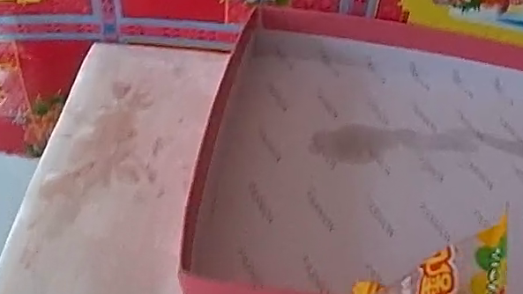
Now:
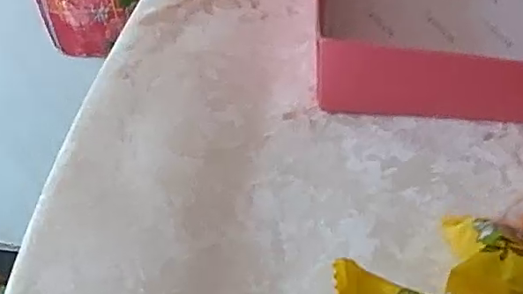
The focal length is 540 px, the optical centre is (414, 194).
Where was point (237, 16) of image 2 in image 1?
[133, 192]
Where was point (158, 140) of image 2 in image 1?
out of view
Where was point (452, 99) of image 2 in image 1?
out of view
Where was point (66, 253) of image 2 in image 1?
out of view
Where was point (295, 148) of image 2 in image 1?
out of view
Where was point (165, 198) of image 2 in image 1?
out of view
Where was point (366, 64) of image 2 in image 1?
out of view
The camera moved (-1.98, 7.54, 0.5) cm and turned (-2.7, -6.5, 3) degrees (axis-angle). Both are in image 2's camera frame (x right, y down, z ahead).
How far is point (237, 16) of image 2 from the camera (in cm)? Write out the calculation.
Match in image 1: (133, 192)
Lens distortion: too large to triangulate
Depth by eye ~ 22.7 cm
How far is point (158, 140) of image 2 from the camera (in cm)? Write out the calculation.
Match in image 1: out of view, so can't triangulate
Depth by eye ~ 17.7 cm
